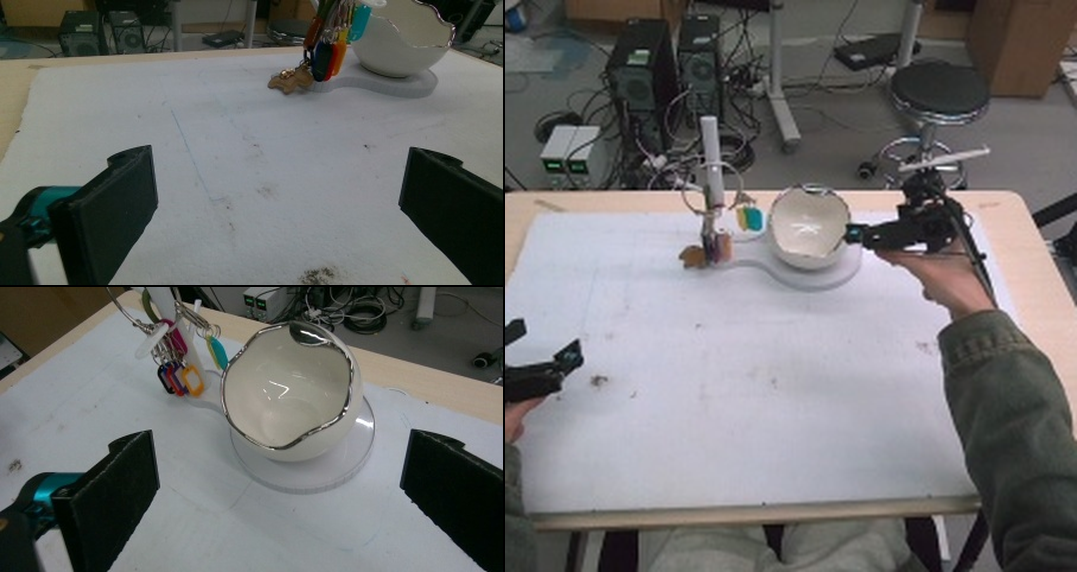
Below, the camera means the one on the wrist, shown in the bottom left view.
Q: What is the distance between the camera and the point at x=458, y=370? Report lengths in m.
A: It's 1.110 metres away.
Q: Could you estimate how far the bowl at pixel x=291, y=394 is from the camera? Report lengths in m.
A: The bowl at pixel x=291, y=394 sits about 0.296 metres away.
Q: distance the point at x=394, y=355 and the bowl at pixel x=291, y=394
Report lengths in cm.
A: approx 115.9 centimetres
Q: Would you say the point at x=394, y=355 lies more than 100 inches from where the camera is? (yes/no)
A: no
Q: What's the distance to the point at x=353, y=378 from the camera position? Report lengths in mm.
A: Estimated at 209 millimetres.
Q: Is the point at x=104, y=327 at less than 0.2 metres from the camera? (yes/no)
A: no
